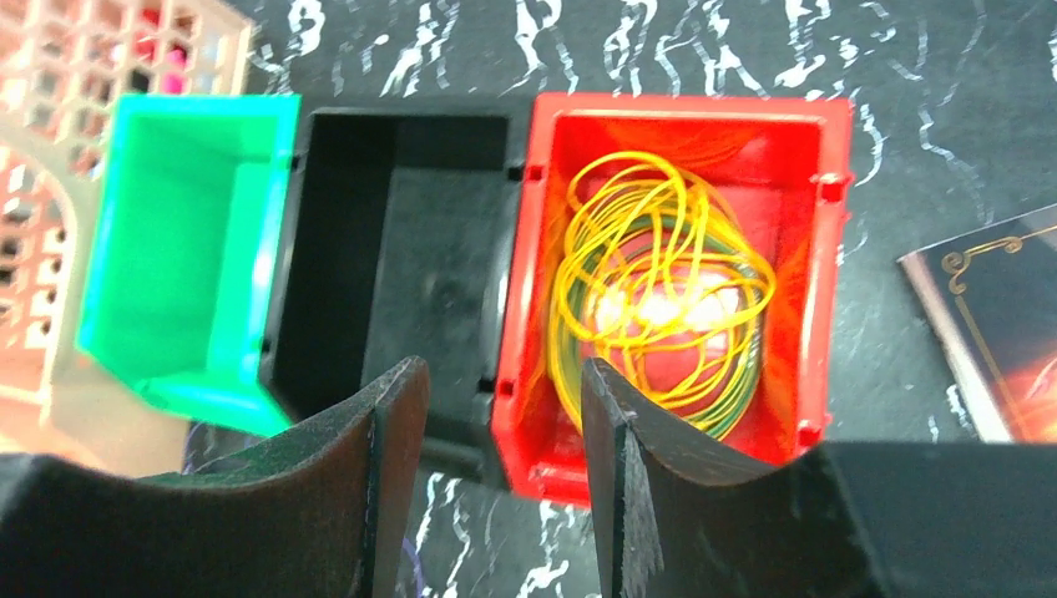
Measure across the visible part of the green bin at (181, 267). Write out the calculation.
Physical size: about 18.1 cm
Edges: (182, 415), (192, 97)
Apparent size = sqrt((192 - 182)^2 + (415 - 97)^2) = 318 px
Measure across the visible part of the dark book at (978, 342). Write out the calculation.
Physical size: about 8.8 cm
Edges: (978, 231), (978, 431)
Apparent size = 431 - 231 = 200 px
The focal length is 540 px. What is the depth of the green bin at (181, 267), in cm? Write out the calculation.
Distance = focal length * physical size / apparent size = 540 * 18.1 / 318 = 30.7 cm
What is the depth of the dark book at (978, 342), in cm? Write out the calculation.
Distance = focal length * physical size / apparent size = 540 * 8.8 / 200 = 23.8 cm
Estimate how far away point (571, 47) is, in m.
0.308
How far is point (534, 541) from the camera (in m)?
0.292
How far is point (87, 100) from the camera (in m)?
0.283
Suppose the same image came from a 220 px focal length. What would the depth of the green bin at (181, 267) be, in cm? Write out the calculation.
Distance = focal length * physical size / apparent size = 220 * 18.1 / 318 = 12.5 cm
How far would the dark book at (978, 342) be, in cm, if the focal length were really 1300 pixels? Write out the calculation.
Distance = focal length * physical size / apparent size = 1300 * 8.8 / 200 = 57.2 cm
